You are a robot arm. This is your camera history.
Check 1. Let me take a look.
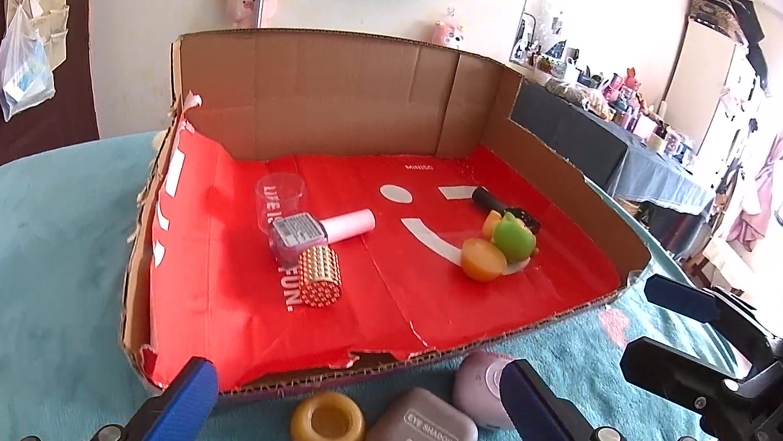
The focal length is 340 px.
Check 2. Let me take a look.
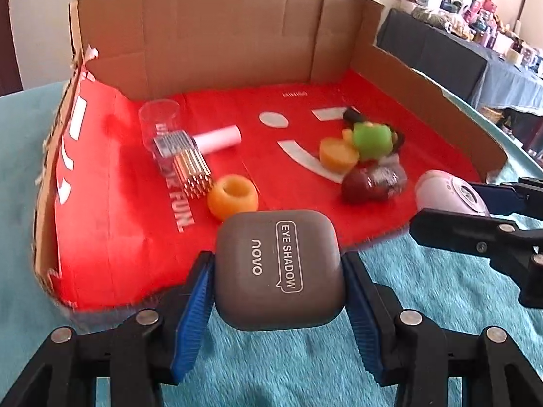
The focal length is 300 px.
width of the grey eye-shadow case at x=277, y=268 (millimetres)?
roughly 47mm
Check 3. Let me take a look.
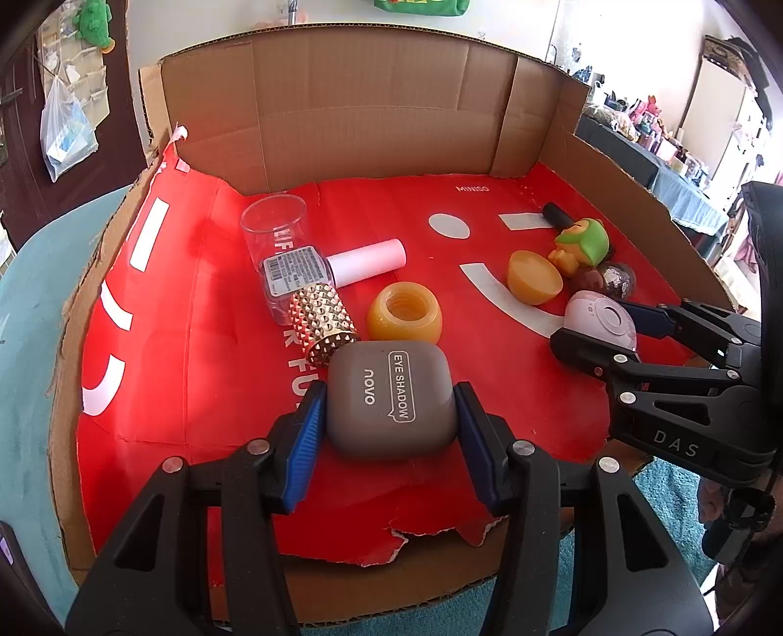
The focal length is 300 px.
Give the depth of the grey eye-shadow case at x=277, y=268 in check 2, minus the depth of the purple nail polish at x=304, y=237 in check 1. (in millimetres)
-119mm
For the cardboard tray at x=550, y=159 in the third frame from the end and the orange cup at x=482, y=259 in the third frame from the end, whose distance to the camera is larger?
the cardboard tray
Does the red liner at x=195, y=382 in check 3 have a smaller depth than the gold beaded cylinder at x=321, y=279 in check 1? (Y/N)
Y
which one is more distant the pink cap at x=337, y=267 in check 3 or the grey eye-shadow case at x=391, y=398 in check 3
the pink cap
